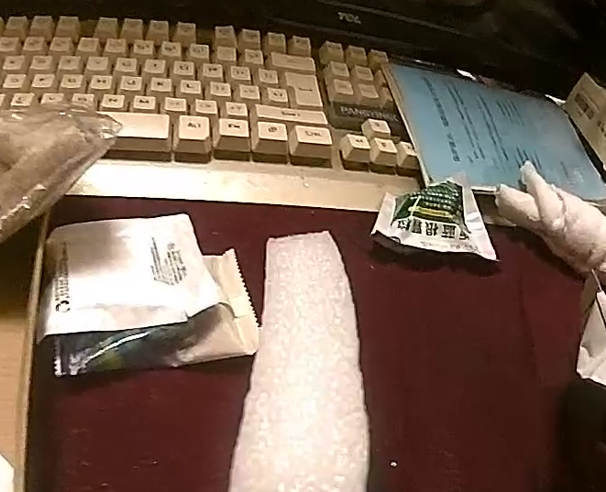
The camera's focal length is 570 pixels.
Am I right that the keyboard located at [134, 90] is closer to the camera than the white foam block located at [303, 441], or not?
no
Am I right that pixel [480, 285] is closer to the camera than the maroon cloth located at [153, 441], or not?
no
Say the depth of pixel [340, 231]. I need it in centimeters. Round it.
33 centimeters
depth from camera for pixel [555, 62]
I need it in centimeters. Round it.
45 centimeters
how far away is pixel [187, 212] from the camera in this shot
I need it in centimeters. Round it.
31 centimeters
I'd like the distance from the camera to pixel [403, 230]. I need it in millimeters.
320 millimeters
